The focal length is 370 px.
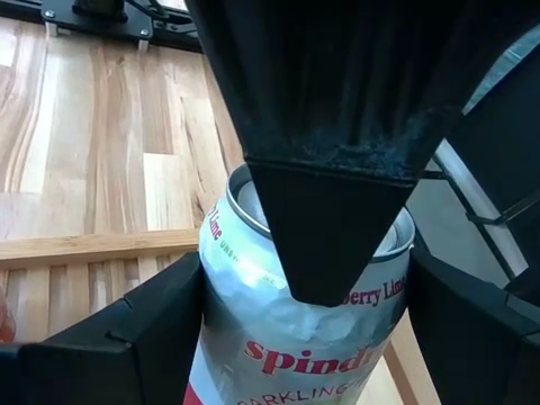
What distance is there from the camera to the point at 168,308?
7.4cm

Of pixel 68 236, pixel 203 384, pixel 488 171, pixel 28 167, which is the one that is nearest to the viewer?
pixel 203 384

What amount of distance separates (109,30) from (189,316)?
48.6 centimetres

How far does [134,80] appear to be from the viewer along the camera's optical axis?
0.452 meters

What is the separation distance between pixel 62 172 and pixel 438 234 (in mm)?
1606

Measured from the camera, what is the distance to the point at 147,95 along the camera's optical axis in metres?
0.446

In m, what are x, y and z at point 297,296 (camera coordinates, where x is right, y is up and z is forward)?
(0.006, -0.022, 0.084)

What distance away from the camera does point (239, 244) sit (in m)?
0.090

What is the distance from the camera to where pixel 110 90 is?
427 mm

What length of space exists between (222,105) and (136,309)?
1.466ft

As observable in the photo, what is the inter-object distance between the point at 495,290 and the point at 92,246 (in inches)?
11.56

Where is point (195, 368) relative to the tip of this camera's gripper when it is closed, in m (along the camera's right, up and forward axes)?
(-0.033, -0.031, 0.002)

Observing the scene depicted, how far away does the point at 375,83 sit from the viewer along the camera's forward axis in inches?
2.09

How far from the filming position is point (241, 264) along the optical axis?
0.089 metres

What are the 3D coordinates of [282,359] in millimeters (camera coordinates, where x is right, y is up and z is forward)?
(3, -39, 90)

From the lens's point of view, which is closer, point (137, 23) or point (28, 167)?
point (28, 167)

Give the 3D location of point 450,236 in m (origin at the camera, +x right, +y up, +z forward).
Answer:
(0.819, -0.156, 1.642)

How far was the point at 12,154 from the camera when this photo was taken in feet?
1.092

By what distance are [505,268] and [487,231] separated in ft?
0.620

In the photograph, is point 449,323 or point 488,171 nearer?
point 449,323

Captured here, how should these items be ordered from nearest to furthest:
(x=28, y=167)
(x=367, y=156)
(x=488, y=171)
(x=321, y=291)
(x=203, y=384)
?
(x=367, y=156) → (x=321, y=291) → (x=203, y=384) → (x=28, y=167) → (x=488, y=171)

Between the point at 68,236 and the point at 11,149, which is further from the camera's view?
the point at 11,149

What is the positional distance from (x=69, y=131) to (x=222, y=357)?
0.352 metres

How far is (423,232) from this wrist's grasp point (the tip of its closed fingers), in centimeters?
163.7

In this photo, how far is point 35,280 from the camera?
0.911ft

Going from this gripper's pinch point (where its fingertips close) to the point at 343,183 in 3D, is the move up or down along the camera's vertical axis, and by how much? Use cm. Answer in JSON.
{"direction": "up", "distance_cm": 2.3}

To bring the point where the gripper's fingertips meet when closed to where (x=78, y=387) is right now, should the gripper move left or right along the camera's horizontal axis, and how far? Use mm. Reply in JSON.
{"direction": "left", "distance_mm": 35}
